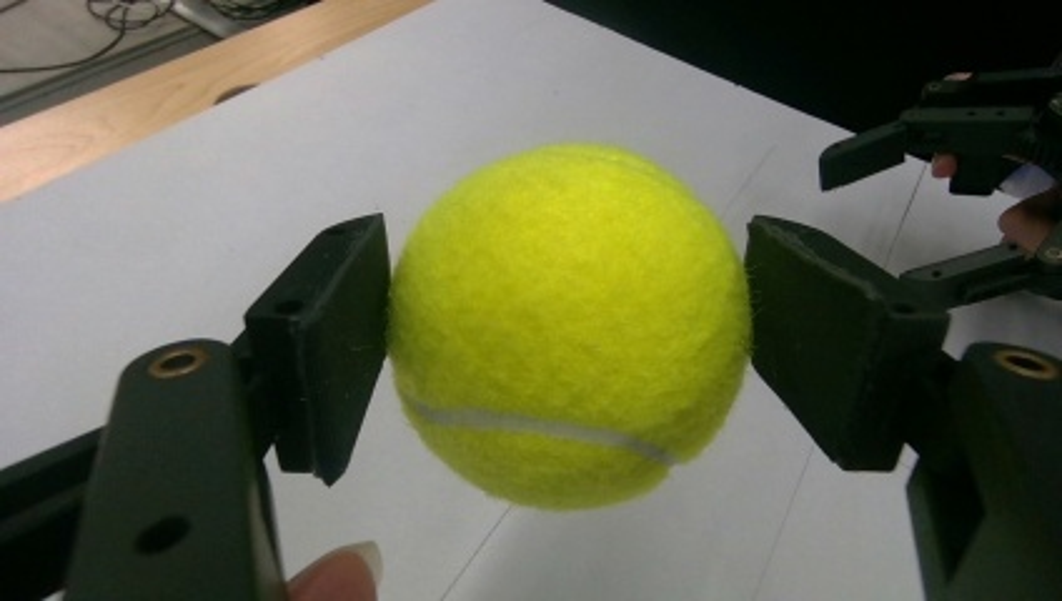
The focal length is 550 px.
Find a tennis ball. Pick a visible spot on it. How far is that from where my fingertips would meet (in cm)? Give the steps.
Where the fingertips would meet: at (554, 277), depth ~ 10.8 cm
Tennis ball: at (569, 329), depth ~ 6.8 cm
Ahead = object depth - fingertip depth = 6.8 - 10.8 = -4.0 cm
Right of the fingertips ~ 0.0 cm
Down from the fingertips ~ 0.8 cm
Straight-line distance = sqrt(ahead**2 + right**2 + down**2) = sqrt((-4.0)**2 + 0.0**2 + 0.8**2) = 4.1 cm
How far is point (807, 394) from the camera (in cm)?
8.6
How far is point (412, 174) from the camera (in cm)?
32.3
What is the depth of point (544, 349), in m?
0.068
